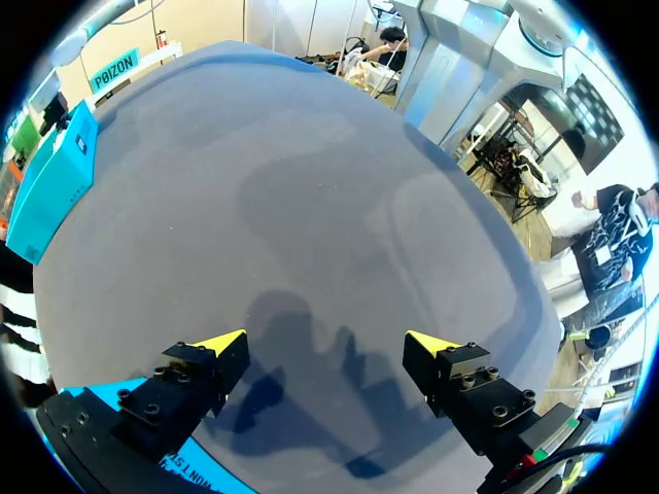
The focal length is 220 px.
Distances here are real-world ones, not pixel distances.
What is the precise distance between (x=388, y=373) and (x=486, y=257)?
0.843ft

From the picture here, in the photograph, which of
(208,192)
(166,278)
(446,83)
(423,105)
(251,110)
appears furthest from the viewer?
(423,105)

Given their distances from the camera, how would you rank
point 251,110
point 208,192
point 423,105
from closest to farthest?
point 208,192 < point 251,110 < point 423,105

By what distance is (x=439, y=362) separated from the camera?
0.234 feet

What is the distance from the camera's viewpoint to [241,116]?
331mm

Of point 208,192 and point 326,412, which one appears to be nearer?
point 326,412

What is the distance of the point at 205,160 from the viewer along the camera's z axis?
0.930ft

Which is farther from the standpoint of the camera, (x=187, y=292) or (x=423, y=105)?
(x=423, y=105)

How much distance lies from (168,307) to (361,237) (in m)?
0.260

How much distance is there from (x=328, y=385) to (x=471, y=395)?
0.631 feet

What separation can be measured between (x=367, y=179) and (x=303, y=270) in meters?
0.170

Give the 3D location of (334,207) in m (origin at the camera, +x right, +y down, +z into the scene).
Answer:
(0.008, -0.059, 0.285)

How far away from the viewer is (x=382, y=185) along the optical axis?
12.35 inches

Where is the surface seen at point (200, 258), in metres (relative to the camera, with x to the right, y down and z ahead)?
(-0.154, 0.008, 0.232)

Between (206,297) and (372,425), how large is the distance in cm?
24.5

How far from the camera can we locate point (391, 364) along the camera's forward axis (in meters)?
0.223

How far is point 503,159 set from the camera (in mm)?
1532

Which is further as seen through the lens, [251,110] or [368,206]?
[251,110]

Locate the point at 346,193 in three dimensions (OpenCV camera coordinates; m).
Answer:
(0.026, -0.081, 0.297)

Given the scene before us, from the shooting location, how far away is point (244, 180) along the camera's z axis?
280mm

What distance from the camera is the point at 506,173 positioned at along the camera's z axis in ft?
5.170

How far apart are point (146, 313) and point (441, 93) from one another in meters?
0.885

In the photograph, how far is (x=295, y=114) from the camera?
0.349 meters
